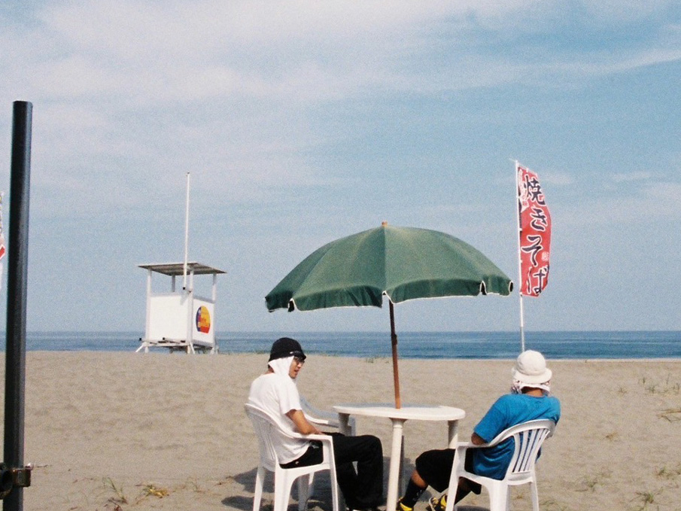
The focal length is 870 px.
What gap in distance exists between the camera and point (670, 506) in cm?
635

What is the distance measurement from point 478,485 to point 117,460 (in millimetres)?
4050

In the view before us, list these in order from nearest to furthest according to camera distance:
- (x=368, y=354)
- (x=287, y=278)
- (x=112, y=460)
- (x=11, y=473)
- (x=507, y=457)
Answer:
1. (x=11, y=473)
2. (x=507, y=457)
3. (x=287, y=278)
4. (x=112, y=460)
5. (x=368, y=354)

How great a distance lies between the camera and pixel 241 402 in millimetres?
10955

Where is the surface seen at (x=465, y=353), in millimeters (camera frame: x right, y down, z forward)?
(7169, 5619, 49377)

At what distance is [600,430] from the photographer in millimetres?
9392

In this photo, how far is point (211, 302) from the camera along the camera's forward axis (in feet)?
64.9

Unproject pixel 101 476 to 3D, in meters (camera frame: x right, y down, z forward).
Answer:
(-2.08, 1.92, 7.61)

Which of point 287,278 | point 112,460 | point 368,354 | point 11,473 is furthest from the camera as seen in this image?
point 368,354

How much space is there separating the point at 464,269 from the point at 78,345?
5095 cm

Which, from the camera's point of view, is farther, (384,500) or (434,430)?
(434,430)

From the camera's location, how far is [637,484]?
7106 mm

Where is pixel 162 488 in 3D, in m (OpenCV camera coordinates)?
(-1.43, 1.88, 7.02)

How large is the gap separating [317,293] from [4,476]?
4195mm

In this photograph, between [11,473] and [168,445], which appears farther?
[168,445]

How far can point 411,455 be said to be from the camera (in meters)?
8.46

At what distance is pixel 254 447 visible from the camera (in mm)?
9043

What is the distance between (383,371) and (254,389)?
7824 millimetres

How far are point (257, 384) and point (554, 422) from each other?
1.97 metres

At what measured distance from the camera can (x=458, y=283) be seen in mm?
5741

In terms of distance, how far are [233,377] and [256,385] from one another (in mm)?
6611

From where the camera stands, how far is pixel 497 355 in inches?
1793

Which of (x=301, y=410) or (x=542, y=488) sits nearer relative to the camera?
(x=301, y=410)
